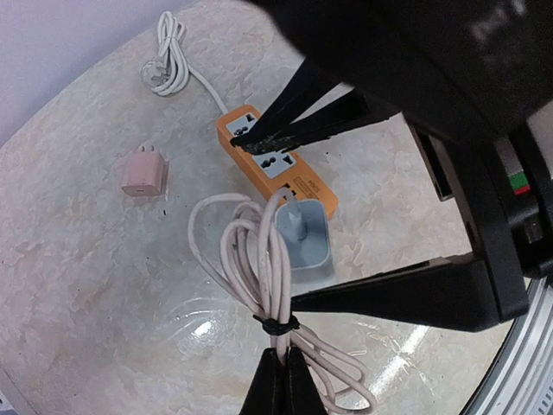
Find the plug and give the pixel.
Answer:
[304, 240]

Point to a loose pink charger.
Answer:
[143, 173]

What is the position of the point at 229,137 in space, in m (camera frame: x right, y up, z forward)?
(-0.051, 0.074, 0.316)

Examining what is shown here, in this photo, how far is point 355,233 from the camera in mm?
312

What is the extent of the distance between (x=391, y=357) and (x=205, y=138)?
31.7cm

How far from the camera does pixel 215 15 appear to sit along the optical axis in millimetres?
454

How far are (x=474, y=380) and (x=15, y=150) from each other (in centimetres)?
68.7

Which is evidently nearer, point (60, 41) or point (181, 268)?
point (181, 268)

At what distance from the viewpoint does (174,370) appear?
0.254 metres

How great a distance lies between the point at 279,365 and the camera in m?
0.084

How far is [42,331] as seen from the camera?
255 mm

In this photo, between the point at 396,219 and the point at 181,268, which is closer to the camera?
the point at 181,268

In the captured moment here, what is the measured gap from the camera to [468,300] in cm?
6.6

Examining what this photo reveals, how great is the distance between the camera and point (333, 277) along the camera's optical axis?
294mm

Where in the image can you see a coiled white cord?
(166,65)

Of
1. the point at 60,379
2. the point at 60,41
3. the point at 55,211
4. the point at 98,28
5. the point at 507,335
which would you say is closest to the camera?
the point at 60,379

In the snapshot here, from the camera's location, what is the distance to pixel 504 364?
25.3 cm

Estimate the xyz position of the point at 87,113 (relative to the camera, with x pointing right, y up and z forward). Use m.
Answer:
(-0.273, 0.135, 0.367)

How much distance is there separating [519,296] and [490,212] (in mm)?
24

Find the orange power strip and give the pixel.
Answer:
[270, 157]

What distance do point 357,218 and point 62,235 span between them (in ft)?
1.117
